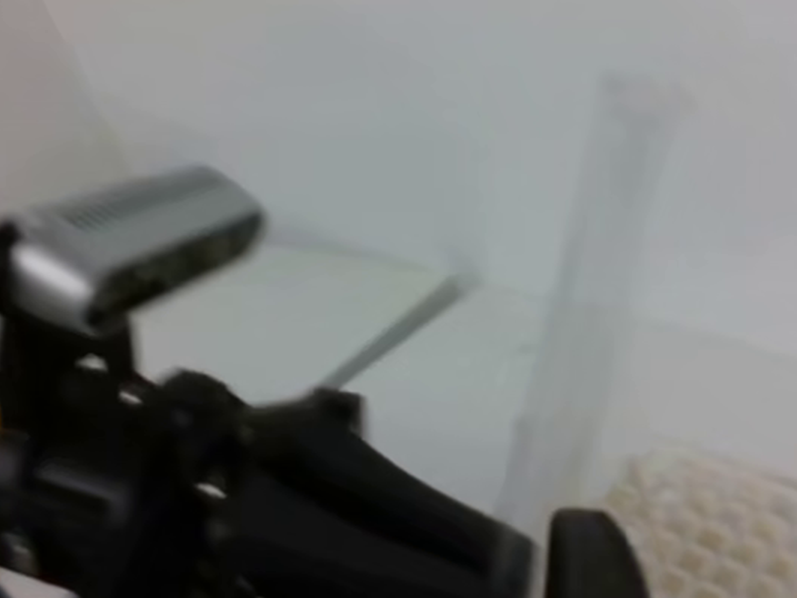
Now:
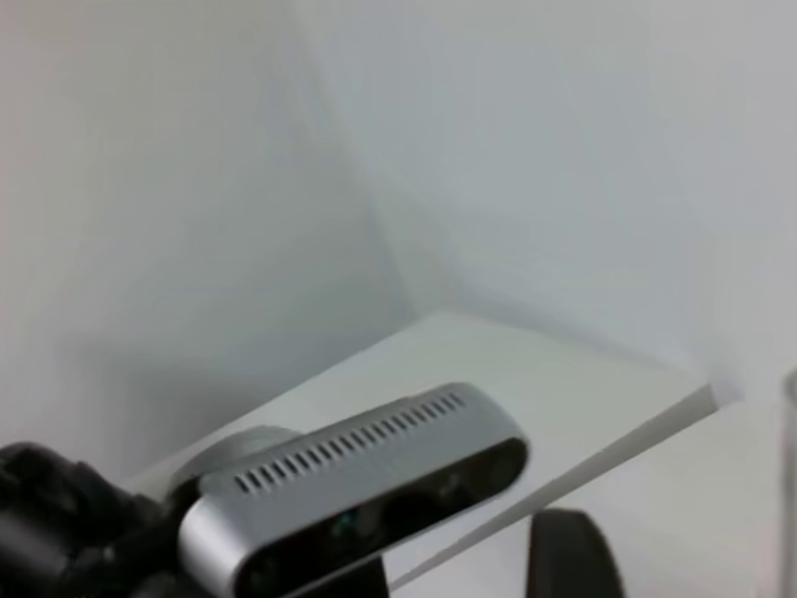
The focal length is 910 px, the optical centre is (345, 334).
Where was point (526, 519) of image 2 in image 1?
hidden
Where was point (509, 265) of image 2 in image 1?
[263, 181]
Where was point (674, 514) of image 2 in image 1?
[434, 390]
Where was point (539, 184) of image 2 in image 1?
[285, 94]
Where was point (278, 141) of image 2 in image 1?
[4, 67]
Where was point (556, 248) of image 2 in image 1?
[307, 159]
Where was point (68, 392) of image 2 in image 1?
out of view
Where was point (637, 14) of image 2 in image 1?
out of view
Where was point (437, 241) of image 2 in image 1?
[188, 165]
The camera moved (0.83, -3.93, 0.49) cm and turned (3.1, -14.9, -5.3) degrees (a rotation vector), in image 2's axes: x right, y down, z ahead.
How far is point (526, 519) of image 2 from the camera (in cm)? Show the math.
Match in image 1: hidden, so can't triangulate
Depth ≈ 83.7 cm
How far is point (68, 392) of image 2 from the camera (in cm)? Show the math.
Match in image 1: out of view, so can't triangulate
Depth ≈ 148.4 cm
